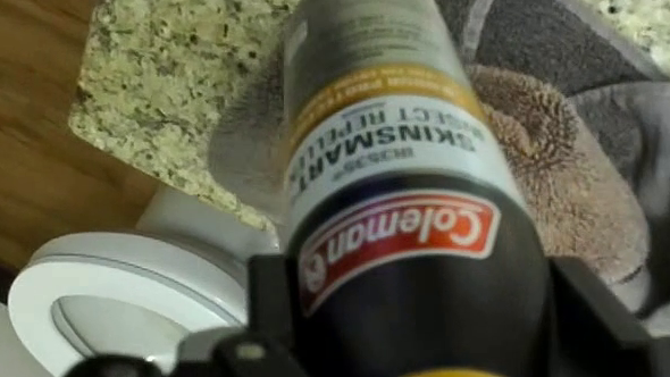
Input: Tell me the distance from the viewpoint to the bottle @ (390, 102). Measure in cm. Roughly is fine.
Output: 17 cm
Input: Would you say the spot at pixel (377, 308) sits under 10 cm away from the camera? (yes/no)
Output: No
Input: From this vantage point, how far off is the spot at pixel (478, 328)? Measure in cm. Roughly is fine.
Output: 13 cm
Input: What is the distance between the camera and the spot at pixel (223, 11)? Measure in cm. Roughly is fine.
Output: 49 cm
